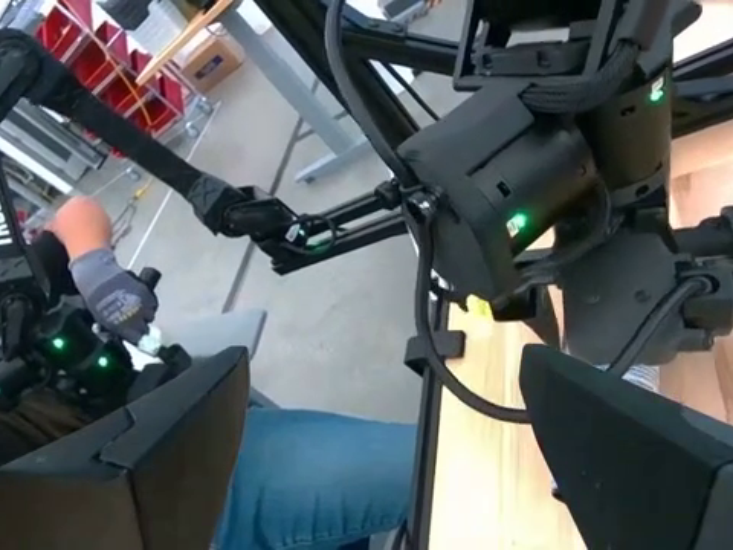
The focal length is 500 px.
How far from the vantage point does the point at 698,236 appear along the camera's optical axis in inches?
10.85

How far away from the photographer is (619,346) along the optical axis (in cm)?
22.4

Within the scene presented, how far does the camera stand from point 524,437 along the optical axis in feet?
1.206

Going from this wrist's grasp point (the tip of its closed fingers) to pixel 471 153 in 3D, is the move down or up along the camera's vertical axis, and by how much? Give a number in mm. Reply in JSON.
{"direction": "up", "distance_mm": 65}

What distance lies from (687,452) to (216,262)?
3173 mm

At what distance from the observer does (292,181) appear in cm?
297.8

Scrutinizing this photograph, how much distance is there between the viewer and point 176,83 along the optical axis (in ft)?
15.683

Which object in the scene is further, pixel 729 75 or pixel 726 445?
pixel 729 75

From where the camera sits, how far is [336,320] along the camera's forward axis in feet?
6.611

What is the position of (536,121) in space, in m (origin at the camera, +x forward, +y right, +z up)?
(0.196, 0.066, 0.060)

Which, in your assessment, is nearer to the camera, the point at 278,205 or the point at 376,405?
the point at 278,205

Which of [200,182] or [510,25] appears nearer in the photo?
[510,25]

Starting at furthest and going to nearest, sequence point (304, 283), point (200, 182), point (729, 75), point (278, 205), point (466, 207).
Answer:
point (304, 283), point (278, 205), point (200, 182), point (729, 75), point (466, 207)

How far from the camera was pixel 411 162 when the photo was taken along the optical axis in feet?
0.627

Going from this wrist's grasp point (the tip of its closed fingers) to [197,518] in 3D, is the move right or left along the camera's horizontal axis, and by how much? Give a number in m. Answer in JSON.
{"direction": "left", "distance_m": 0.032}

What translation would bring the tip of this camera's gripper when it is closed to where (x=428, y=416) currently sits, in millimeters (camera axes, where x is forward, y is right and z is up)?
(320, 48, -103)

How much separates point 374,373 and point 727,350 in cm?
143.9

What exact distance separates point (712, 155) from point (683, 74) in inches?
3.51

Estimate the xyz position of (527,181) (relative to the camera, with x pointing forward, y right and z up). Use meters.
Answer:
(0.190, 0.061, 0.036)

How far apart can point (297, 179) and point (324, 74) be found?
258.7 cm

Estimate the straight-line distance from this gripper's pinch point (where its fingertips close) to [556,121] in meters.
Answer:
0.136

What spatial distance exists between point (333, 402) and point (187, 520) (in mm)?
1741

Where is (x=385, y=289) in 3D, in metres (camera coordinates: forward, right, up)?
(1.932, 0.071, -0.057)

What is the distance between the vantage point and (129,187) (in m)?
5.031

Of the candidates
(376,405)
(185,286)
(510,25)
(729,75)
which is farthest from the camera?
(185,286)

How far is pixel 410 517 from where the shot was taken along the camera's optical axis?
0.384m

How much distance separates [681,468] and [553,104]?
15.6 centimetres
